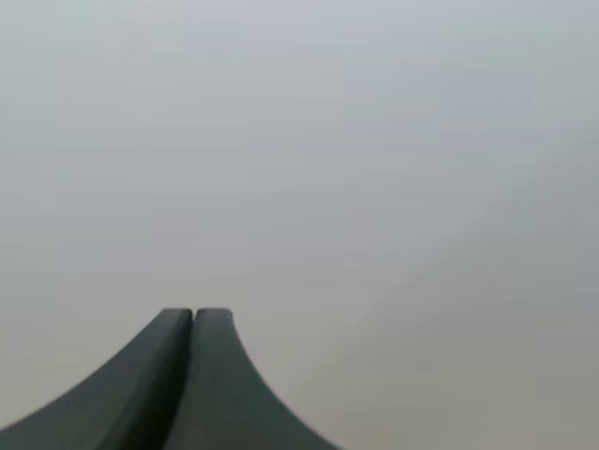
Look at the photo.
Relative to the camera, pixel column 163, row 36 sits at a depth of 457 millimeters.
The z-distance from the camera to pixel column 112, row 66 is 457 millimeters.
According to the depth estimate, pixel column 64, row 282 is 496 millimeters from the camera.
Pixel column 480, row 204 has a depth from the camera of 530 millimeters.
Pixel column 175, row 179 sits 487 millimeters from the camera.
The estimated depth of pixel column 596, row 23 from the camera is 509 millimeters.
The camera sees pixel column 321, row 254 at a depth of 521 millimeters.
